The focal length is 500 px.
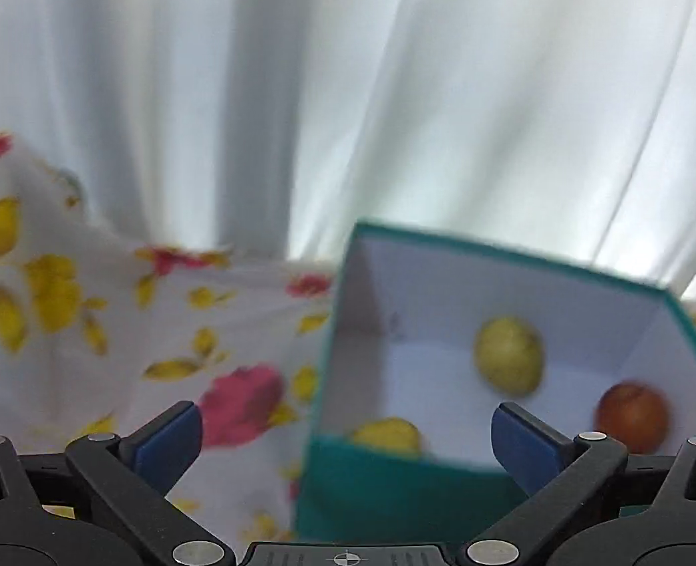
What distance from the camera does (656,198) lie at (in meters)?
0.49

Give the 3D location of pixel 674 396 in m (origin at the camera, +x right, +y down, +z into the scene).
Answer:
(0.270, 0.093, 0.340)

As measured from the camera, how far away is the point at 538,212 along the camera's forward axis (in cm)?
50.8

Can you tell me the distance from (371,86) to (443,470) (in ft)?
1.04

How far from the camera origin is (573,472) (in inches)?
3.06

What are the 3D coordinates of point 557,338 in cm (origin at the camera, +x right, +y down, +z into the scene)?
(18.9, 5.0, 42.1)

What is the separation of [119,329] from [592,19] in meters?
0.50

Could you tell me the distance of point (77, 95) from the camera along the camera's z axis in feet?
1.28

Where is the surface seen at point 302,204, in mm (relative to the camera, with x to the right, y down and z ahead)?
(-44, -77, 482)

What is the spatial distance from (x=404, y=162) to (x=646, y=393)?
297mm

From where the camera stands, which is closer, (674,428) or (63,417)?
(63,417)

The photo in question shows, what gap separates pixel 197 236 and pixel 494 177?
0.32 metres

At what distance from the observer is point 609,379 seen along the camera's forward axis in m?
0.44

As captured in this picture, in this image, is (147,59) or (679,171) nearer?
(147,59)

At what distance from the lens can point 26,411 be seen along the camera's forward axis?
269 millimetres

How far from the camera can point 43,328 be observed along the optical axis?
303 mm

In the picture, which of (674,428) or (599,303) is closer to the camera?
(674,428)

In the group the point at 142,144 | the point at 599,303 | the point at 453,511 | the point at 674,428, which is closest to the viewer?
the point at 453,511

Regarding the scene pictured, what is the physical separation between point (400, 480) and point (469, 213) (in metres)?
0.34

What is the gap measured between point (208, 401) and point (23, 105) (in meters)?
0.36

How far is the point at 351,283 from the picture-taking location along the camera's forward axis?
412 millimetres

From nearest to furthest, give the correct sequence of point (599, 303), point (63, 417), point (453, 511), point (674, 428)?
point (453, 511)
point (63, 417)
point (674, 428)
point (599, 303)

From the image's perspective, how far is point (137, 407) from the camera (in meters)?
0.34
